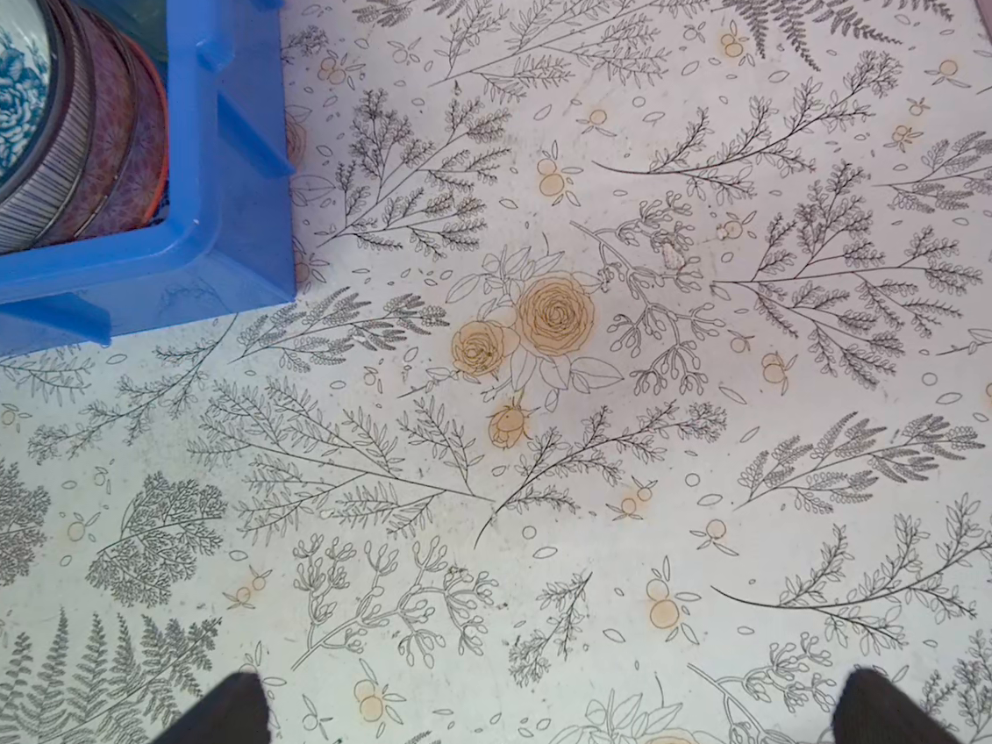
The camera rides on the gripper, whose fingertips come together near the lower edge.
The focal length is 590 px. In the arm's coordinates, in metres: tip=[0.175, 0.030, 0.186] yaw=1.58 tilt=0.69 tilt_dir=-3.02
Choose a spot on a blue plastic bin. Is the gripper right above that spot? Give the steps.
Blue plastic bin: at (225, 255)
Going straight down, the gripper lands at: (583, 581)
Offset right in the image ≈ -0.142 m
Offset up in the image ≈ 0.125 m
Image right, in the arm's axes = (cos(yaw), sin(yaw)) = (cos(1.58), sin(1.58)) = (-0.009, 1.000)
Image up, in the arm's axes = (-sin(yaw), cos(yaw)) = (-1.000, -0.009)
Move = offset right × image right + offset up × image up = -0.142 × (-0.009, 1.000) + 0.125 × (-1.000, -0.009) = (-0.124, -0.143) m
Goal = tip + move = (0.175, 0.030) + (-0.124, -0.143) = (0.051, -0.113) m
Distance to move = √((-0.124)² + (-0.143)²) = 0.189 m
Lined up (within 0.02 m)? 0.189 ≥ 0.02, so no
